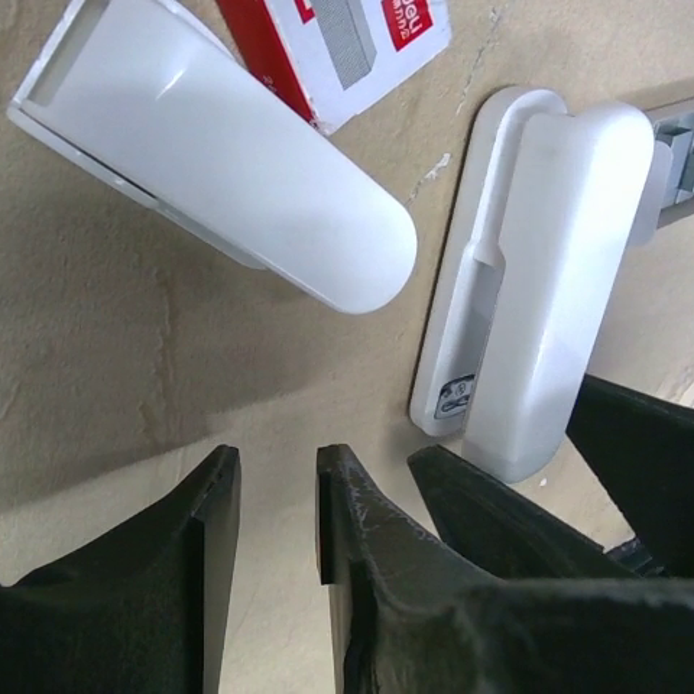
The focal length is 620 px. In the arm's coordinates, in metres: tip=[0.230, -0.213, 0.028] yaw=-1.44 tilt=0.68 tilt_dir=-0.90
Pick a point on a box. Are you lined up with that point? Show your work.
Box: at (333, 51)
Going straight down, the gripper lands at: (245, 418)
Error right in the image ≈ 0.011 m
Error up in the image ≈ 0.087 m
Image right, in the arm's axes = (cos(yaw), sin(yaw)) = (cos(-1.44), sin(-1.44)) = (0.130, -0.991)
Image up, in the arm's axes = (-sin(yaw), cos(yaw)) = (0.991, 0.130)
Move = error right · image right + error up · image up = 0.011 · (0.130, -0.991) + 0.087 · (0.991, 0.130) = (0.088, 0.000) m
New position = tip + move = (0.230, -0.213) + (0.088, 0.000) = (0.318, -0.213) m
Distance to move = √(0.088² + 0.000²) = 0.088 m
Lined up (within 0.02 m)? 0.088 ≥ 0.02, so no
